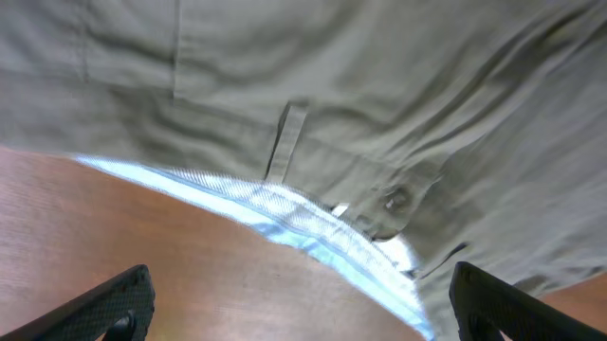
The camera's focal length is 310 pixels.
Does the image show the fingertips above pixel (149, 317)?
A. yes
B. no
A.

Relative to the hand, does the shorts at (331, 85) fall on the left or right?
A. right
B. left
A.

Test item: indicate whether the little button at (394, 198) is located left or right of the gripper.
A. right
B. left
A.

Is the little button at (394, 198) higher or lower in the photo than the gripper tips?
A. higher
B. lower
A.

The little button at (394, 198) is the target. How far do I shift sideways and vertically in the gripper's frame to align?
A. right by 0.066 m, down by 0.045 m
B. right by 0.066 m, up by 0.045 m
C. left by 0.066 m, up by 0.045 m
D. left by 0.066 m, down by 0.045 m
A.

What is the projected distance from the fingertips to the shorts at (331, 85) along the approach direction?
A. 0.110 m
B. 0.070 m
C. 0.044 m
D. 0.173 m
A.

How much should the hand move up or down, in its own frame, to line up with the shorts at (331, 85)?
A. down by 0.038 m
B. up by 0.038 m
B.

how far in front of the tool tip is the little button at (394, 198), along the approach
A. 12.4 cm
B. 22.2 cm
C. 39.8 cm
A.

